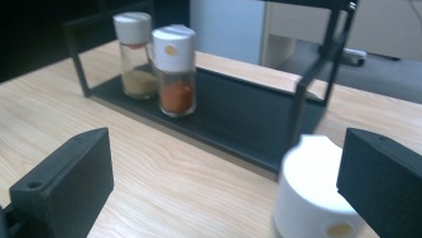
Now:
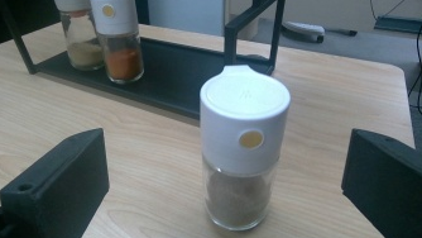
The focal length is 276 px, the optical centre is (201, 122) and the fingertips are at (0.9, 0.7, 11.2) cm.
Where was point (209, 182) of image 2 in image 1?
out of view
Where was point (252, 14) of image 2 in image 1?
[318, 67]
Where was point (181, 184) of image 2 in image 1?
[237, 236]
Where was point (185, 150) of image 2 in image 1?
[239, 196]
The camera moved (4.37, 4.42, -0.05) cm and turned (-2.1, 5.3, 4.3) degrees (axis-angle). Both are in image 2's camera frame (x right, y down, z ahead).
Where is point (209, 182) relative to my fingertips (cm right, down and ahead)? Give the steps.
In image 1: out of view, so can't triangulate
Depth by eye ≈ 24.1 cm
Right of the camera = (x - centre x) × depth / focal length = (209 - 201) × 24.1 / 276 = 0.7 cm
Down from the camera = (y - centre y) × depth / focal length = (182 - 122) × 24.1 / 276 = 5.2 cm
Offset = (right, down, depth) - fingertips = (0.7, 5.2, 24.1) - (0.9, 0.7, 11.2) = (-0.2, 4.5, 12.9) cm
Is that point where the fingertips would close? no
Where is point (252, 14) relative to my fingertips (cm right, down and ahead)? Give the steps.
In image 1: (318, 67)
Lens distortion: small
Without the rotation = (318, 67) rotated by (2.1, -5.3, -4.3) degrees = (285, 51)
Shift in y = 51 - 14 = 37 px
Pixels from centre = 51 - 122 = -71 px
Depth = (focal length × move down - pixels from centre × move ahead) / shift = (276 × 4.42 - (-71) × (-0.05)) / 37 = (1219.92 - 3.55) / 37 = 1216.37 / 37 = 32.9 cm
Right of the camera = (x - centre x) × depth / focal length = (252 - 201) × 32.9 / 276 = 6.1 cm
Down from the camera = (y - centre y) × depth / focal length = (14 - 122) × 32.9 / 276 = -12.9 cm
Offset = (right, down, depth) - fingertips = (6.1, -12.9, 32.9) - (0.9, 0.7, 11.2) = (5.2, -13.6, 21.7) cm
Is that point where the fingertips would close? no
